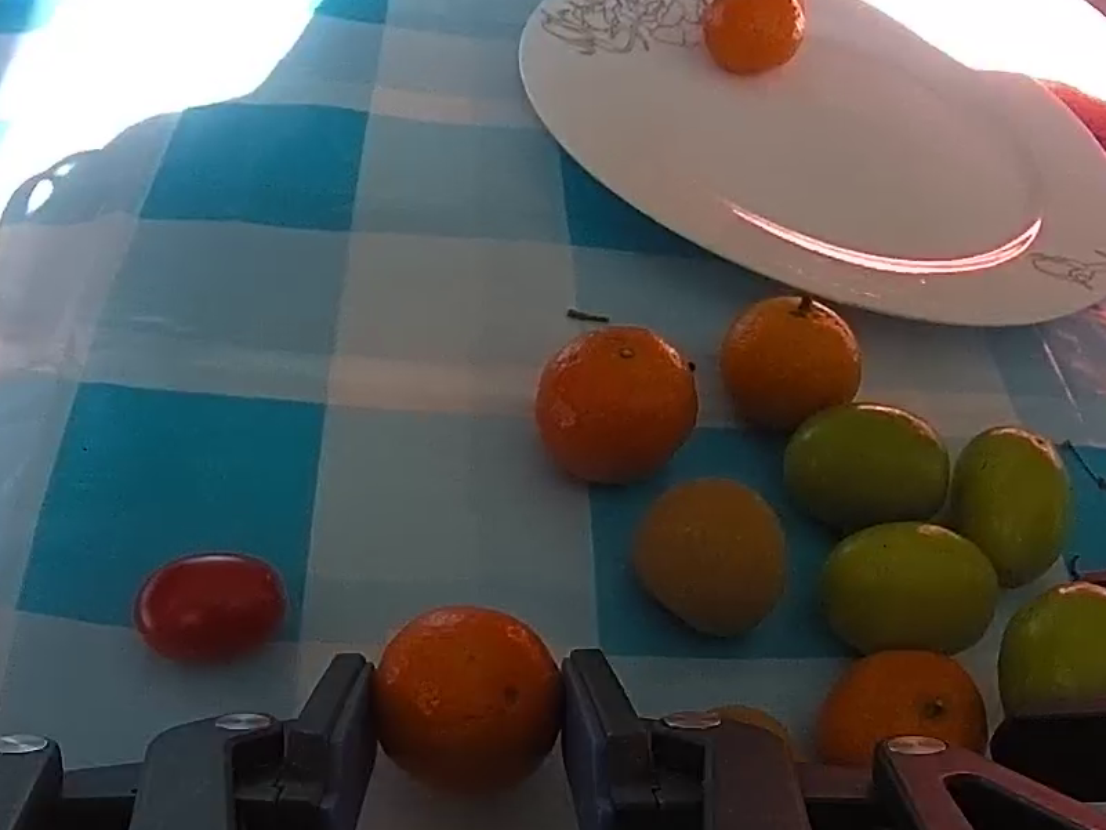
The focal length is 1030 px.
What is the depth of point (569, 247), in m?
0.259
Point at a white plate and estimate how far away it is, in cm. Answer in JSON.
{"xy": [892, 176], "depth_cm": 29.1}
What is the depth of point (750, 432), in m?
0.226
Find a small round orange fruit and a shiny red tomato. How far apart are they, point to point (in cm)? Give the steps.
Small round orange fruit: at (892, 693), depth ≈ 16.2 cm
Shiny red tomato: at (210, 606), depth ≈ 17.4 cm
Difference in the image plane ≈ 11.8 cm
Depth difference = 17.4 − 16.2 = 1.2 cm
Total distance = √(difference in the image plane² + depth difference²) = √(11.8² + 1.2²) = 11.9 cm
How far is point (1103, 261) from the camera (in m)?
0.260
